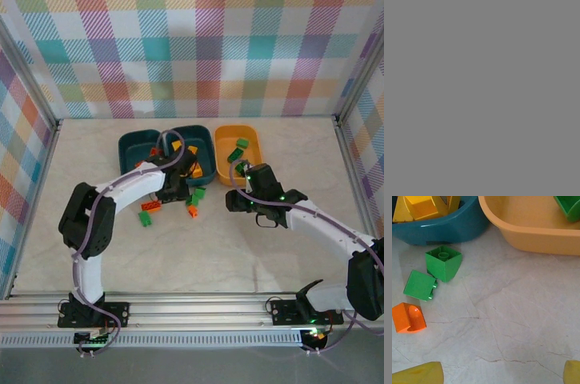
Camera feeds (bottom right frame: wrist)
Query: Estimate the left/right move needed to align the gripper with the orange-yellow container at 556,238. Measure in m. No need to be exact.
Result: right: 0.05
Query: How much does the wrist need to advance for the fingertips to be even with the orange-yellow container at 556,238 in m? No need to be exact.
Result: 0.09
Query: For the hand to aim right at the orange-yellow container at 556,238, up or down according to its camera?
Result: up
